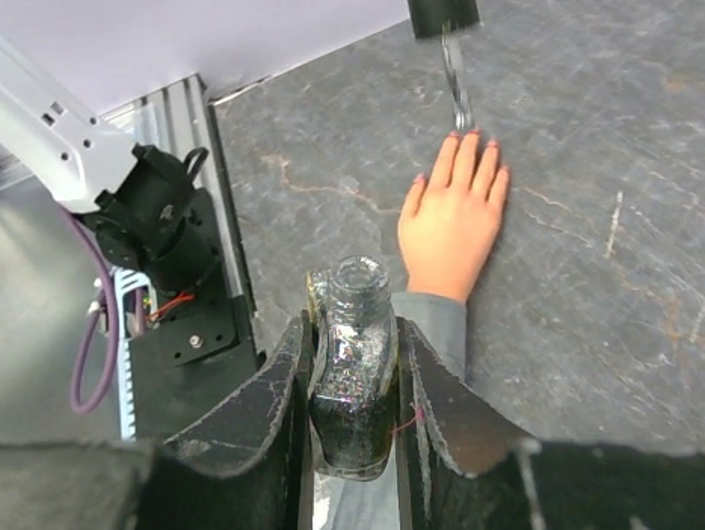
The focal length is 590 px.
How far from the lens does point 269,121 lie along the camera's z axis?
67.4cm

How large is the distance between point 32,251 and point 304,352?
2.115 ft

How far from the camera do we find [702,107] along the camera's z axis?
0.516m

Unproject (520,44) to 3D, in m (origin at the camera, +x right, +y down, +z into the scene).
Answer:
(0.181, -0.238, 0.626)

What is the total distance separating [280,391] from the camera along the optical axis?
0.330 feet

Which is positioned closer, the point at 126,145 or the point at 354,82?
the point at 126,145

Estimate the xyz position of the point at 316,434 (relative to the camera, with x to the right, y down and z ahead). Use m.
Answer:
(-0.007, 0.033, 0.116)

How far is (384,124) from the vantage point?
61.9cm

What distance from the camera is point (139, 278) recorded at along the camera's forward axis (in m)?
0.600

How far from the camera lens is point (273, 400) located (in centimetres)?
9.6

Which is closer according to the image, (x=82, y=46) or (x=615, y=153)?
(x=615, y=153)

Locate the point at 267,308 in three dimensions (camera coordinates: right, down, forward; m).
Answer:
(-0.076, 0.039, 0.534)

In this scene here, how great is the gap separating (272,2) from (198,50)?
0.112 metres

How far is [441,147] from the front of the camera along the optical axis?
0.550 metres

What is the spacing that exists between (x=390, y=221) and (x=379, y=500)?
25.8 cm

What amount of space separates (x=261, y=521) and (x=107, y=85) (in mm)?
785

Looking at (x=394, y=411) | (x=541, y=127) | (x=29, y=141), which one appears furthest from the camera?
(x=541, y=127)

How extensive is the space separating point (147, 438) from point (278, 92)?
41.1 centimetres

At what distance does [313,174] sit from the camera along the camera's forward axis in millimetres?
609

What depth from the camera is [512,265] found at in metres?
0.487

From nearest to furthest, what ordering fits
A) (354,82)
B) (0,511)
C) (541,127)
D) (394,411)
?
(0,511)
(394,411)
(541,127)
(354,82)

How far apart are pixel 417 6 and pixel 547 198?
1.341 ft

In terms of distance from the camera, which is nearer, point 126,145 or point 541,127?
point 126,145
